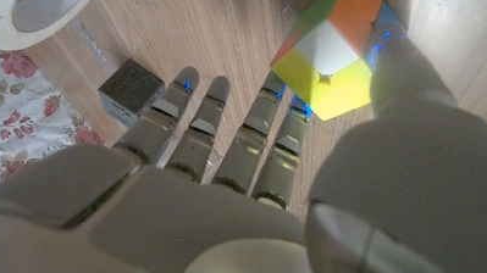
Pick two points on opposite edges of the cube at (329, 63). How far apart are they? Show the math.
True size ≈ 6.5 cm
Endpoints: (298, 96), (388, 5)
Apparent size = sqrt((388 - 298)^2 + (96 - 5)^2) = 128 px
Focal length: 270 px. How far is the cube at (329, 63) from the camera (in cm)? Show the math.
Distance = focal length * true size / apparent size = 270 * 6.5 / 128 = 13.7 cm
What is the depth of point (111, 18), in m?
0.294
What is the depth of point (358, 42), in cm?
12.6
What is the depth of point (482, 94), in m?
0.164
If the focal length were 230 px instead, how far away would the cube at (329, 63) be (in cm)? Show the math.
Distance = focal length * true size / apparent size = 230 * 6.5 / 128 = 11.7 cm
